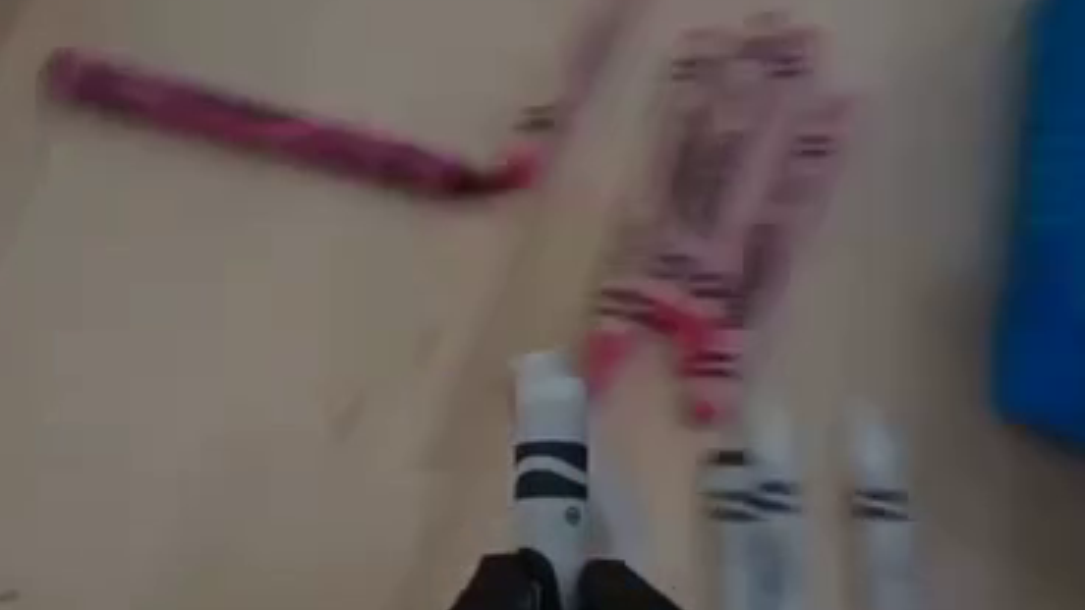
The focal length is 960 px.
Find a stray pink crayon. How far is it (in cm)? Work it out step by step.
Position in the image: (101, 83)
Edges: (46, 73), (520, 186)
Size in pixels = sqrt((520 - 46)^2 + (186 - 73)^2) = 487 px
True size ≈ 9.8 cm
Distance from the camera = focal length * true size / size in pixels = 960 * 9.8 / 487 = 19.3 cm
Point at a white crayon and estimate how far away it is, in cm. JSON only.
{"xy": [555, 416], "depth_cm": 11.1}
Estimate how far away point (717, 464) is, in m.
0.199
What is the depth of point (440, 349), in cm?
19.4
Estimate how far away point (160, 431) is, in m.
0.179
